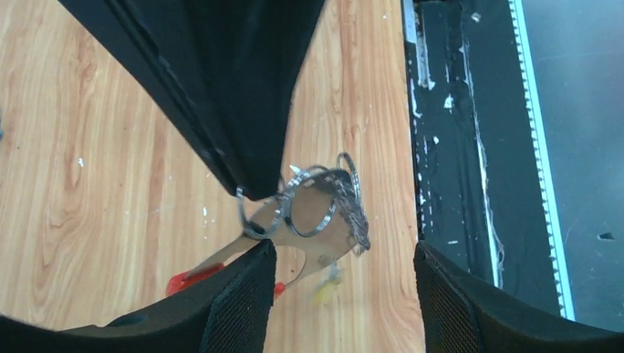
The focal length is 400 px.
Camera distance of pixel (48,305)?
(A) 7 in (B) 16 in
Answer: B
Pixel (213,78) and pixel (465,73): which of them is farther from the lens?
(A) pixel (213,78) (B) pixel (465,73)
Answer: B
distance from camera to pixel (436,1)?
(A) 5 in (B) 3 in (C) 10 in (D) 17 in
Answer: D
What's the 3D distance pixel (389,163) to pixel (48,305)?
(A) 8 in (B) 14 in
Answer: B
